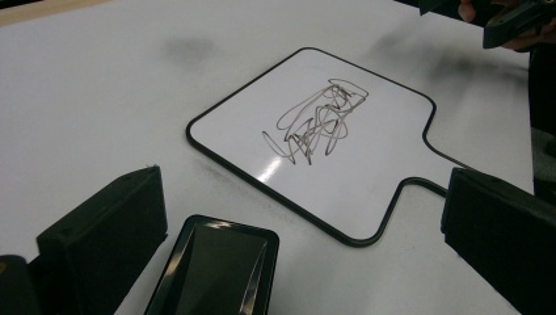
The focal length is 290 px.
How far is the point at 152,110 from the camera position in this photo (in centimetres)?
23.6

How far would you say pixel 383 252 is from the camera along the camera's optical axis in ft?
0.575

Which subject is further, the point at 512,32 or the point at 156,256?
the point at 512,32

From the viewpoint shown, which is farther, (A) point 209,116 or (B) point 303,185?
(A) point 209,116

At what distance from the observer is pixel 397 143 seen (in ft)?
0.792

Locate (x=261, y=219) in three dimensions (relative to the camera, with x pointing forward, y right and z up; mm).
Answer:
(180, -11, -39)

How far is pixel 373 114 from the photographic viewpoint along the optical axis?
0.869ft

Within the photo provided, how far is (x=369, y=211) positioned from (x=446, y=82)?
235 mm

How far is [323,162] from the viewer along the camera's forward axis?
0.708 ft

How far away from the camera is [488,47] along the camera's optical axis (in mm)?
256

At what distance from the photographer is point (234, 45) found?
0.329m

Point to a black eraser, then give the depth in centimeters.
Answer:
[213, 272], 12.7 centimeters

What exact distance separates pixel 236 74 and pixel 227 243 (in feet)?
0.652

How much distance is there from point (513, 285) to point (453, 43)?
0.442 meters

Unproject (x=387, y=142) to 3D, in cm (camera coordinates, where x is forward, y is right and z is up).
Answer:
(24.1, 9.2, 1.3)

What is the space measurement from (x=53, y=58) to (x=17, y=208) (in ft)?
0.568

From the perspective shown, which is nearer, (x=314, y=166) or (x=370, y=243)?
(x=370, y=243)

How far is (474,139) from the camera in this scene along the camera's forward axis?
0.866 feet
